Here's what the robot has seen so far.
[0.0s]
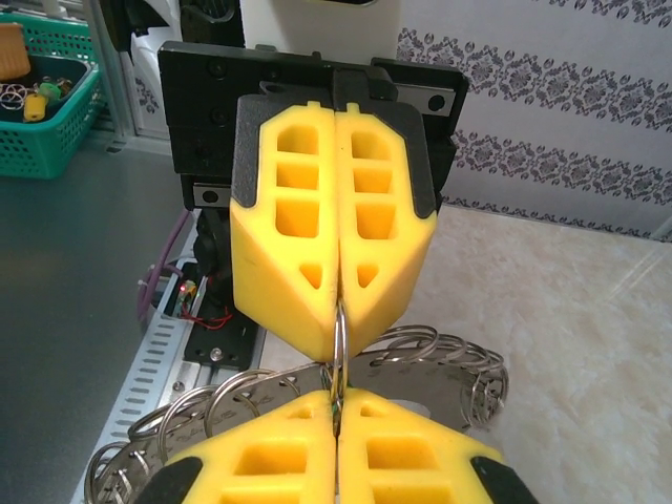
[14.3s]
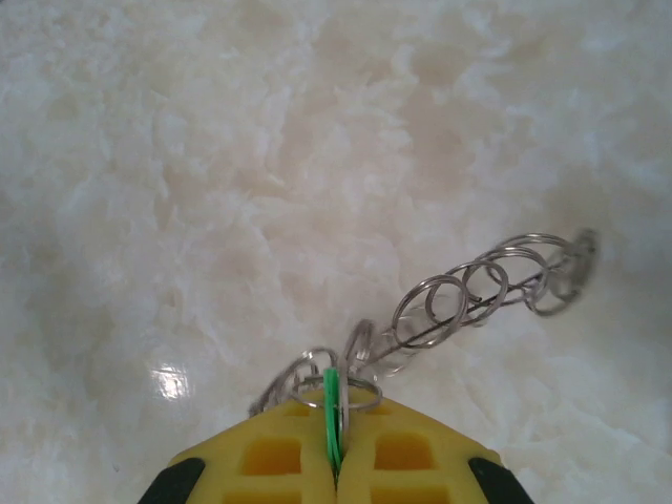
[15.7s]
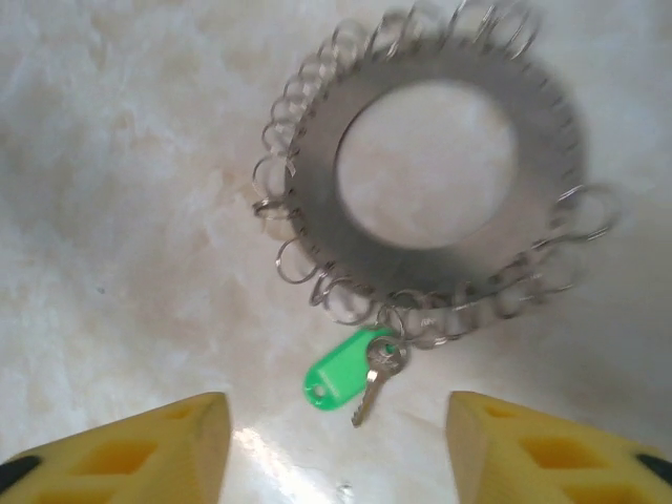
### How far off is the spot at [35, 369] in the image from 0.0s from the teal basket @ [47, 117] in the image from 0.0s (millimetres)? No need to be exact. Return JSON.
{"value_mm": 335}

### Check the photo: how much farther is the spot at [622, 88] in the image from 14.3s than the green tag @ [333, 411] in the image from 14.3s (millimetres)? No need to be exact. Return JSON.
{"value_mm": 174}

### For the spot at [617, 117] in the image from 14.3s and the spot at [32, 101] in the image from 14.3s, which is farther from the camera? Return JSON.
{"value": "spot at [32, 101] in the image from 14.3s"}

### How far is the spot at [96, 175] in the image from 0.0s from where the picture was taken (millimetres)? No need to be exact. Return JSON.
{"value_mm": 611}

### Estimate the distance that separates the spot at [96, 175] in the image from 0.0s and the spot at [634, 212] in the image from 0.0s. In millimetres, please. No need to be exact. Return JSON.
{"value_mm": 939}

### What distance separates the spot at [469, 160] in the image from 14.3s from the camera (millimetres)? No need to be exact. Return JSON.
{"value_mm": 258}

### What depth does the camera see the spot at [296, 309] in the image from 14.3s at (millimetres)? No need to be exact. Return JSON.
{"value_mm": 259}

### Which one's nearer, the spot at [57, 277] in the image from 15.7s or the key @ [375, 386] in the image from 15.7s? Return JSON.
{"value": "key @ [375, 386] in the image from 15.7s"}

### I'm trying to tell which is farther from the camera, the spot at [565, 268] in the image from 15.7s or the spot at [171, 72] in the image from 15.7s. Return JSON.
{"value": "spot at [171, 72] in the image from 15.7s"}

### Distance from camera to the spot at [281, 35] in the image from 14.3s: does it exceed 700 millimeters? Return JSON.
{"value": false}

